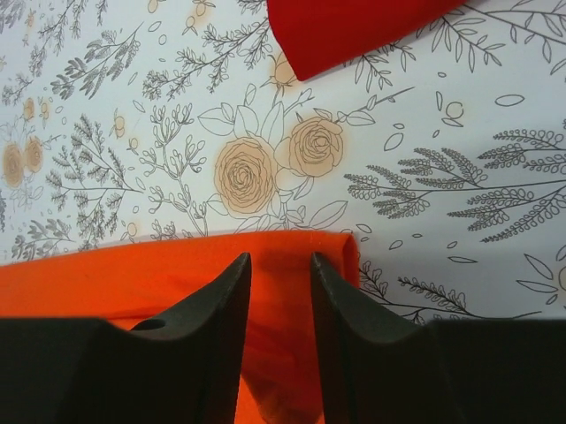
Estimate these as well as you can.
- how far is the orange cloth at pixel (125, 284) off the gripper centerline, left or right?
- Left by 4 inches.
